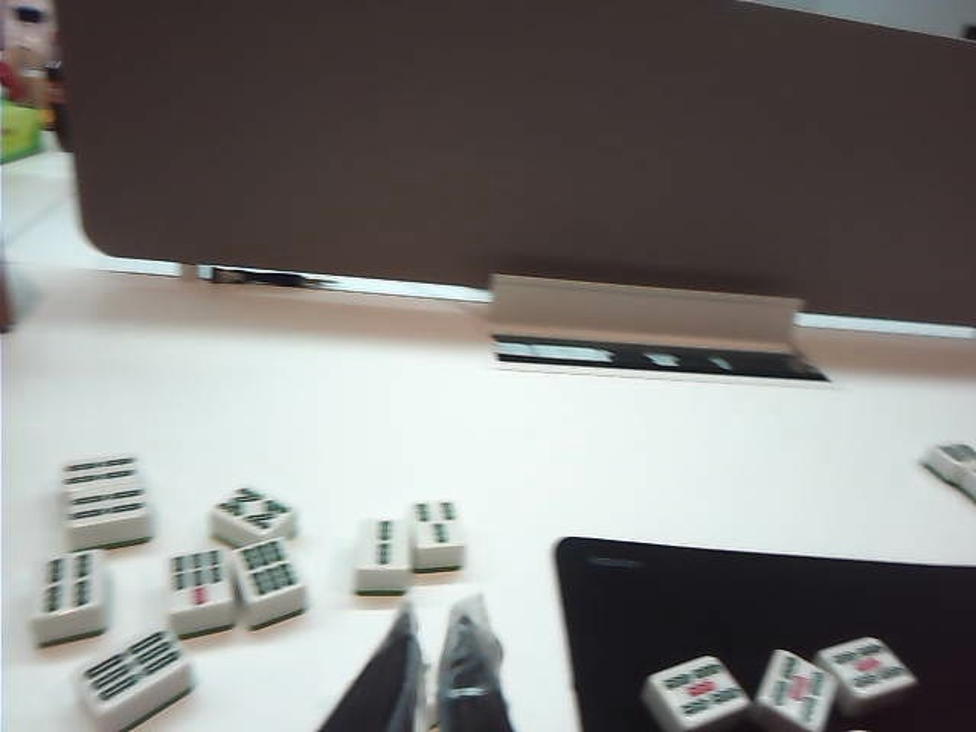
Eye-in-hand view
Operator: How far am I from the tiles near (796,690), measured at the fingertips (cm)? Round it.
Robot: 36 cm.
